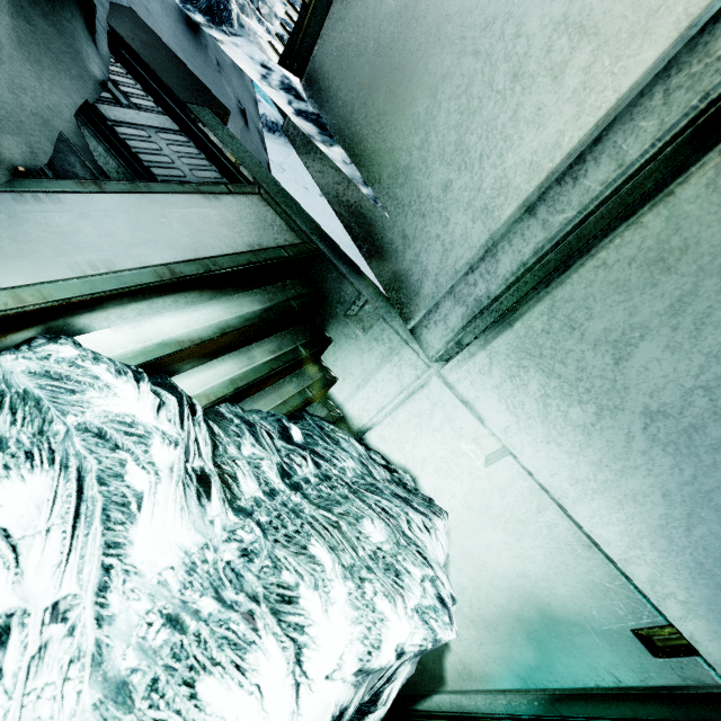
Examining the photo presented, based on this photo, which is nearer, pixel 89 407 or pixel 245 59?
pixel 89 407

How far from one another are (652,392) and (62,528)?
1.56 meters

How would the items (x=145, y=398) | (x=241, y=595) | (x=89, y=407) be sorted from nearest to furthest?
(x=241, y=595) → (x=89, y=407) → (x=145, y=398)

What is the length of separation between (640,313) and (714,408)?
0.36 meters

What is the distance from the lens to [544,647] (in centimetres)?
177

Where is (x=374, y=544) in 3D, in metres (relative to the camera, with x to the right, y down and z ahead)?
(0.04, 0.50, 0.97)

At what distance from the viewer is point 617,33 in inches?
39.9

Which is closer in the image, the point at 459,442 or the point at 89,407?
the point at 89,407

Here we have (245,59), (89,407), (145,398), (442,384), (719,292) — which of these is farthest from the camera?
(245,59)

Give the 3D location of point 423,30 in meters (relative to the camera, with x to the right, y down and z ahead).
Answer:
(0.25, -1.34, 1.46)

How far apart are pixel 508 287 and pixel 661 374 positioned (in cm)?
54

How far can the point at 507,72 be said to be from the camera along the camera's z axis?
1237mm

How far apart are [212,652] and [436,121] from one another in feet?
5.82

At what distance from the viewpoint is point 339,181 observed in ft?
6.22

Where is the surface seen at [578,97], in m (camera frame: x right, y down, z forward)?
(0.66, -0.80, 1.09)

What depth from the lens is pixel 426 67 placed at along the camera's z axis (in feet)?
4.81

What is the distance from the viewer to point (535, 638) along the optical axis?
5.85 feet

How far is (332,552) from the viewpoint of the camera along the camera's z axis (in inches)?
33.9

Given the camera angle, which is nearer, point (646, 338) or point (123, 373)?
point (123, 373)

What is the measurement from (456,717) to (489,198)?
3149 mm

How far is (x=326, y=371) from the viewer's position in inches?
72.9

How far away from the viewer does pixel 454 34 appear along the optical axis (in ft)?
4.49

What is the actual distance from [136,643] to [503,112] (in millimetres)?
1721
